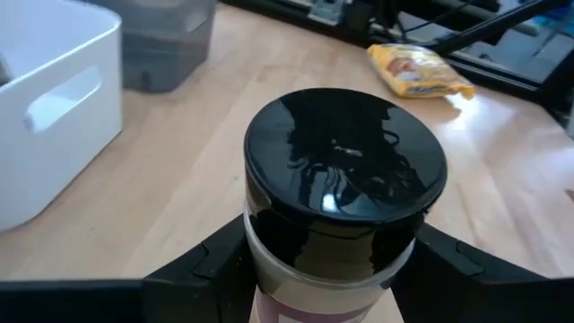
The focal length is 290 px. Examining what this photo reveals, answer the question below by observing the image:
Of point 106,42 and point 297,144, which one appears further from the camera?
point 106,42

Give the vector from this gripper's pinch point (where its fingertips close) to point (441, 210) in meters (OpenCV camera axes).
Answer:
(0.121, 0.020, 0.139)

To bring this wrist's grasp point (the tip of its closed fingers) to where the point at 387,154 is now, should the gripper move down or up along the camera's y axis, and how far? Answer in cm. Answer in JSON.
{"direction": "up", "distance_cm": 2.1}

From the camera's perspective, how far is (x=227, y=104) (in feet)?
0.950

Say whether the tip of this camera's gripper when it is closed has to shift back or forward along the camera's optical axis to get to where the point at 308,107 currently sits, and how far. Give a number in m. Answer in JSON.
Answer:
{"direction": "back", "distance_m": 0.038}

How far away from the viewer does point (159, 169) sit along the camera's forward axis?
0.211 m

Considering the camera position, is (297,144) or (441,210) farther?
(441,210)

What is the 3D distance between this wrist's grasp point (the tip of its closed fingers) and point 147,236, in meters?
0.116

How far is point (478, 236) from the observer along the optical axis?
0.777ft

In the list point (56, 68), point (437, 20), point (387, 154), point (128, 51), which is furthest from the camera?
point (437, 20)

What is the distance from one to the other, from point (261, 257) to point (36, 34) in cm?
25.1

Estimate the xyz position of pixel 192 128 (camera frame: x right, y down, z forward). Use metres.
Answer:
(-0.084, -0.031, 0.252)

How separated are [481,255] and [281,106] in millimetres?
58

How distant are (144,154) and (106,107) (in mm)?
41

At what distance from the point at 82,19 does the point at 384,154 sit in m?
0.230

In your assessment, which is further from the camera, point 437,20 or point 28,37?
point 437,20

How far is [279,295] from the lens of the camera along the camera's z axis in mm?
75

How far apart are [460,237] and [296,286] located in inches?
8.46

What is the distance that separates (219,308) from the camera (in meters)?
0.061

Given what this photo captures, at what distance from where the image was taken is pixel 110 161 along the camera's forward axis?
0.206 m

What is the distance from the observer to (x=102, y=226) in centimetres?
17.1

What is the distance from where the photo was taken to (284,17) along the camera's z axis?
1.666 ft

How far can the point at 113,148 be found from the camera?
8.48 inches

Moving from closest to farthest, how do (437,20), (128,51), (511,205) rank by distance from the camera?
1. (128,51)
2. (511,205)
3. (437,20)

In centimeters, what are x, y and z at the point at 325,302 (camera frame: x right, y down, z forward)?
(0.9, 3.4, 7.1)

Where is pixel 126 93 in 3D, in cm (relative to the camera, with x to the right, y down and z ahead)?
(-15.1, -6.5, 26.6)

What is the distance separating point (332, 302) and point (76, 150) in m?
0.190
